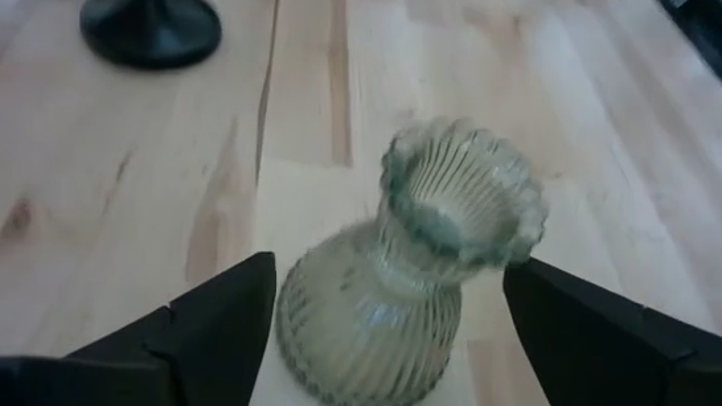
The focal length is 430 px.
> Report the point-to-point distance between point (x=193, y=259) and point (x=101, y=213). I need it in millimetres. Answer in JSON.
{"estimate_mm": 42}
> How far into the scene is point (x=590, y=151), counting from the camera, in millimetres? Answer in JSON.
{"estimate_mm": 273}
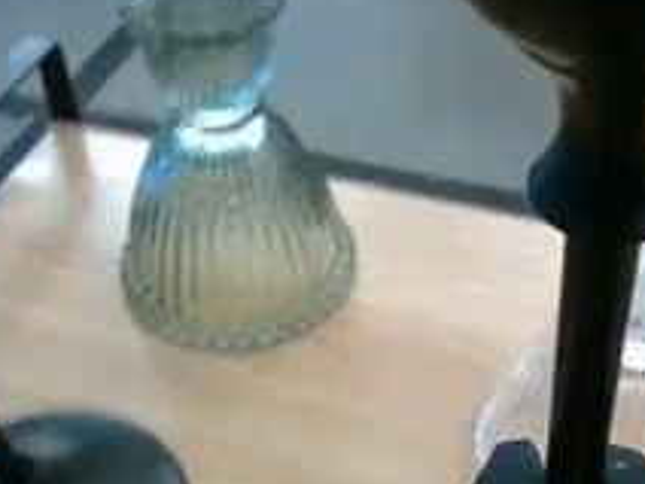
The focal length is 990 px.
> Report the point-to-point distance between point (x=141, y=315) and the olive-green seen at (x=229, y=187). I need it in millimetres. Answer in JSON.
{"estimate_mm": 48}
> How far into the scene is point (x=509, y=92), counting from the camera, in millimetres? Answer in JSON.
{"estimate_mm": 2071}
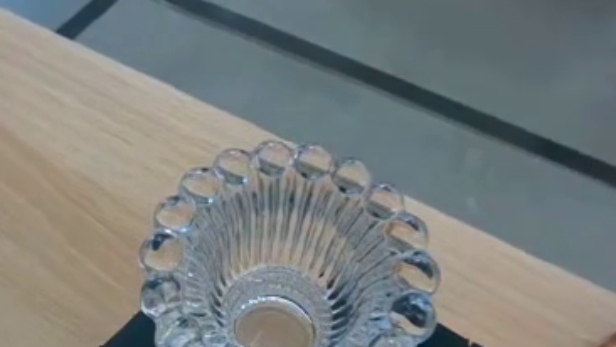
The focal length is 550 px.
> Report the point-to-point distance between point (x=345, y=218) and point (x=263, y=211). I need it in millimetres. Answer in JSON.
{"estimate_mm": 13}
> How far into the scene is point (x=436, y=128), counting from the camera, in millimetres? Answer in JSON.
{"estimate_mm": 1603}
